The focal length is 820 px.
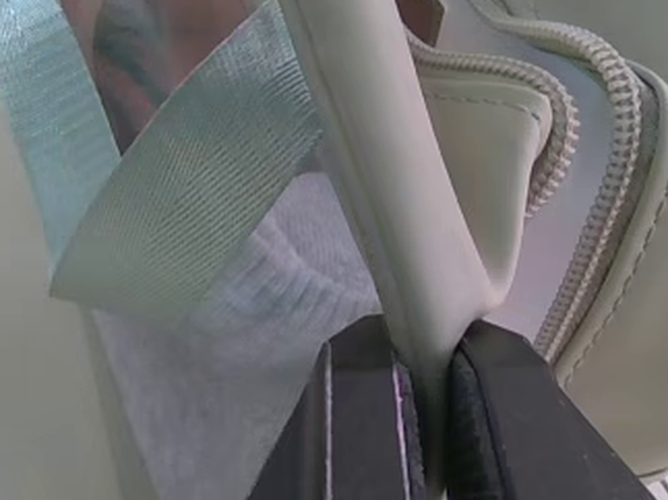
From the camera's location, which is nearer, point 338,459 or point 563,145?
point 338,459

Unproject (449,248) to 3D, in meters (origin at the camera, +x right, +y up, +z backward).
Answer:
(0.012, 0.000, -0.084)

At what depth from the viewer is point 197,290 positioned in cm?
13.5

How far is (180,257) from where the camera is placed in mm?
132

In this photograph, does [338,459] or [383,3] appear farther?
[383,3]

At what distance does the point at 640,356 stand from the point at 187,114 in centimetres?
7.0

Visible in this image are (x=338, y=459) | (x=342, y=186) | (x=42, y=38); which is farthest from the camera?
(x=42, y=38)

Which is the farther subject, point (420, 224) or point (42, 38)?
point (42, 38)

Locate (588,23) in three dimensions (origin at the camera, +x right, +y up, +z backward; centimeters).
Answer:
(3.7, 3.3, -12.2)

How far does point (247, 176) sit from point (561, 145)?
1.63 inches

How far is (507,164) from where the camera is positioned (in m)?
0.094

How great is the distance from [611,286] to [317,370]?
0.146 ft

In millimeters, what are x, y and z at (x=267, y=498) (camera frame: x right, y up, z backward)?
(-5, -20, -64)

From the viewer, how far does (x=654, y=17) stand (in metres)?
0.122

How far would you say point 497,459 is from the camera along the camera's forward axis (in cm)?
6.5

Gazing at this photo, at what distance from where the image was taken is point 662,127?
9.7 centimetres

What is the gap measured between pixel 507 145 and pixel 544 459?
0.041 meters

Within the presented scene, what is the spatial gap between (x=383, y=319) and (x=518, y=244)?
0.062ft

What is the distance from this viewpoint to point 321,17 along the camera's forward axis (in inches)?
3.48

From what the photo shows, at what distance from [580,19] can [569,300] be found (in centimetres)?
4.6

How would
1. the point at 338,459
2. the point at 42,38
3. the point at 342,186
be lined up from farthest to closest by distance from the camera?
the point at 42,38, the point at 342,186, the point at 338,459

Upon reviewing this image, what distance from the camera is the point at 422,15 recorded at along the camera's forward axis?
0.127m

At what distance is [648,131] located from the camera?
0.318 feet
